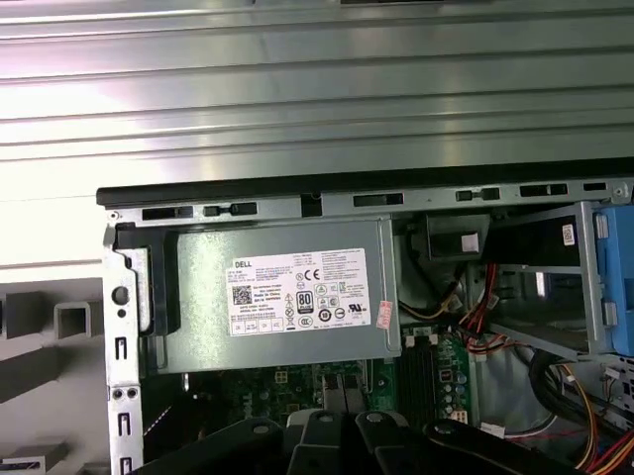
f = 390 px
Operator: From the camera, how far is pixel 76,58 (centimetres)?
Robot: 38.0 centimetres
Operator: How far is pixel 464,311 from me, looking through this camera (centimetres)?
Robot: 35.5 centimetres
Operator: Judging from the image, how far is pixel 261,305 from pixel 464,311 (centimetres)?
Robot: 21.8 centimetres
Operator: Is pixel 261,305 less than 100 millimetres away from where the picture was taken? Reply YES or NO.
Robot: NO
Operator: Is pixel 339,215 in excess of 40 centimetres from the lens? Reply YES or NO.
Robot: NO
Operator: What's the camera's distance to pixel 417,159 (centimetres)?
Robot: 38.4 centimetres
